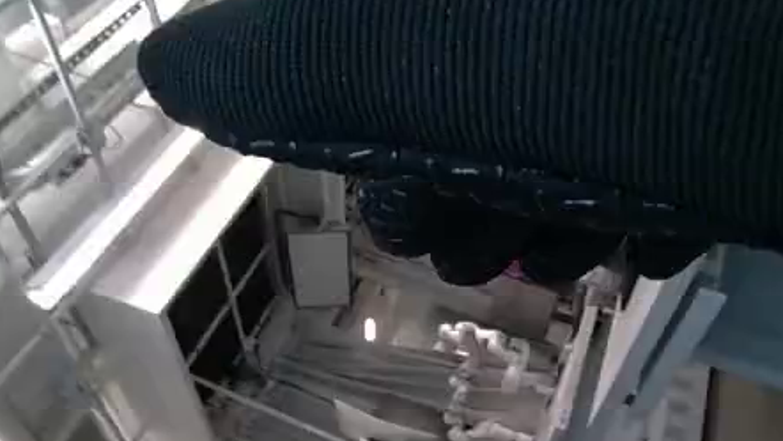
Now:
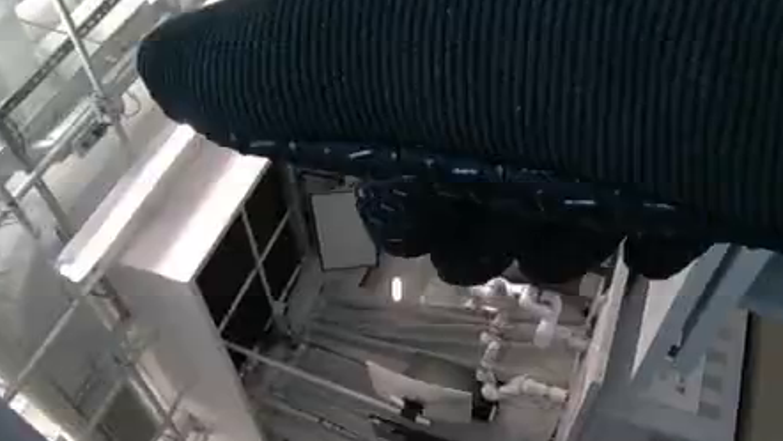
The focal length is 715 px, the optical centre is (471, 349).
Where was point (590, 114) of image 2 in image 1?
on the gripper
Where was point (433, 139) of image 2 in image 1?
on the gripper
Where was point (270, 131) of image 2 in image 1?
on the gripper
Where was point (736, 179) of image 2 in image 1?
on the gripper
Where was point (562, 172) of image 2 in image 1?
on the gripper
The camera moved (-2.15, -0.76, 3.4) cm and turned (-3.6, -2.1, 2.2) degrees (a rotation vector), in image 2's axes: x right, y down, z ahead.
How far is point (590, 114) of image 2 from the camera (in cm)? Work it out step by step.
In image 1: it moves with the camera, so can't triangulate
Estimated depth ≈ 7.5 cm
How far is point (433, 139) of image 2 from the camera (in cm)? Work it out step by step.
In image 1: it moves with the camera, so can't triangulate
Estimated depth ≈ 8.2 cm
